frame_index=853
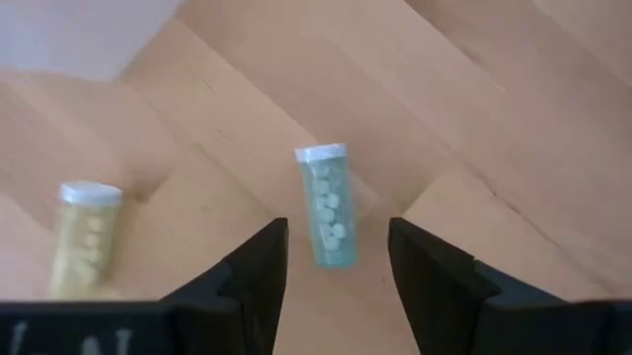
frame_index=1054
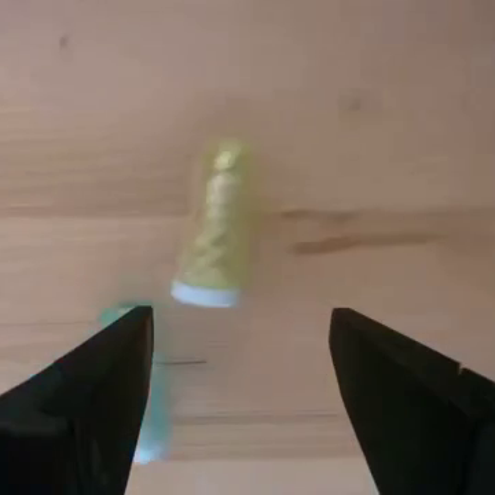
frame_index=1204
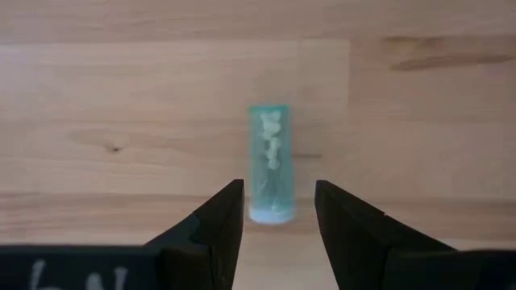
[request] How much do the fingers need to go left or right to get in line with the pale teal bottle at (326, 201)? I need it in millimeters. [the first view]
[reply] left by 5 mm
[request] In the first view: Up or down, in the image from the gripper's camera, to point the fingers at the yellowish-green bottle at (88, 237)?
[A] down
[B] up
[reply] A
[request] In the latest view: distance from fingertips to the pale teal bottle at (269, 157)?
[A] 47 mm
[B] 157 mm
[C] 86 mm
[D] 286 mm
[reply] A
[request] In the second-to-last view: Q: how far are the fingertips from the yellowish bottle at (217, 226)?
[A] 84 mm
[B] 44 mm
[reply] A
